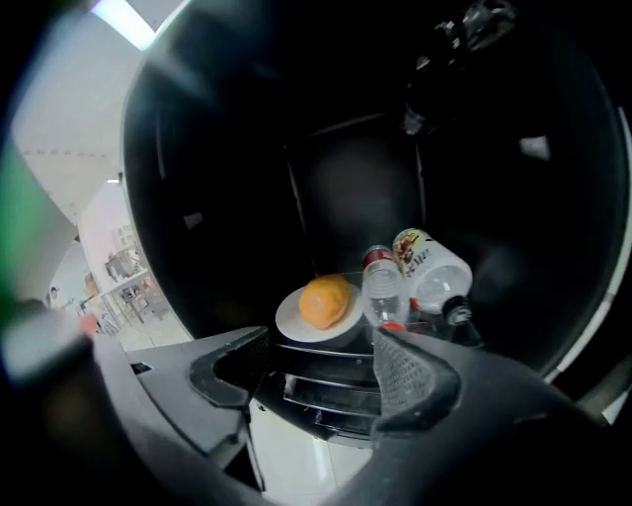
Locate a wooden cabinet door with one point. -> no wooden cabinet door in this image
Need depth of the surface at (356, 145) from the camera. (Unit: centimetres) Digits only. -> 26.7
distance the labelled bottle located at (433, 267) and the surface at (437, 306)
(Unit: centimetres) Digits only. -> 5.1
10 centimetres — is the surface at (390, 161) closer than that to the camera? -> no
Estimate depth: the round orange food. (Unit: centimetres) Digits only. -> 19.4
